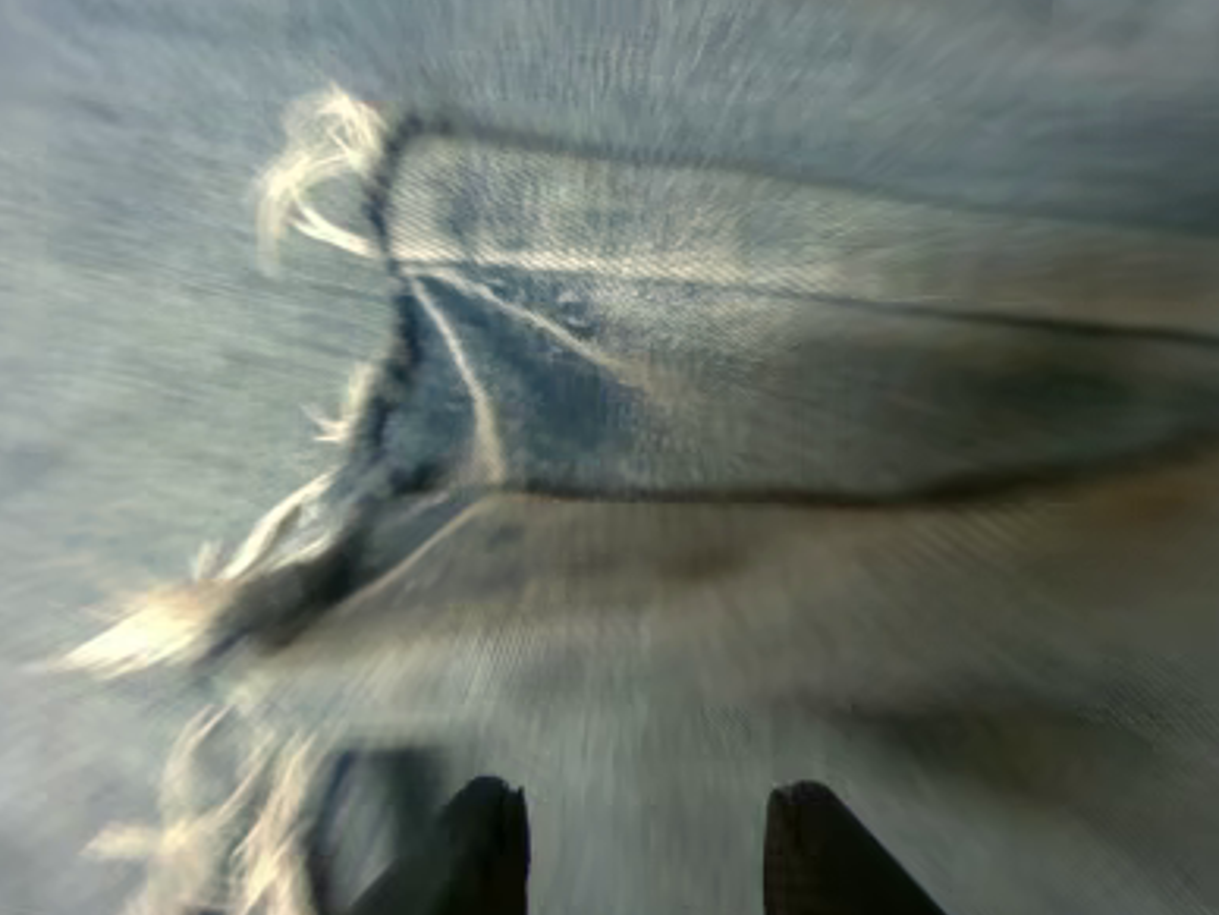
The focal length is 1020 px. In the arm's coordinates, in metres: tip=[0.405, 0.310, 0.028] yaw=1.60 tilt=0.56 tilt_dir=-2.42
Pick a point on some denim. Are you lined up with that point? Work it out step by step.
Denim: pixel (981, 322)
Spot straight below the gripper: (755, 731)
Error right in the image ≈ 0.027 m
Error up in the image ≈ 0.050 m
Image right, in the arm's axes = (cos(yaw), sin(yaw)) = (cos(1.60), sin(1.60)) = (-0.029, 1.000)
Image up, in the arm's axes = (-sin(yaw), cos(yaw)) = (-1.000, -0.029)
Move = error right × image right + error up × image up = 0.027 × (-0.029, 1.000) + 0.050 × (-1.000, -0.029) = (-0.051, 0.026) m
Target = tip + move = (0.405, 0.310) + (-0.051, 0.026) = (0.354, 0.336) m
Distance to move = √((-0.051)² + 0.026²) = 0.057 m
Lined up (within 0.02 m)? 0.057 ≥ 0.02, so no
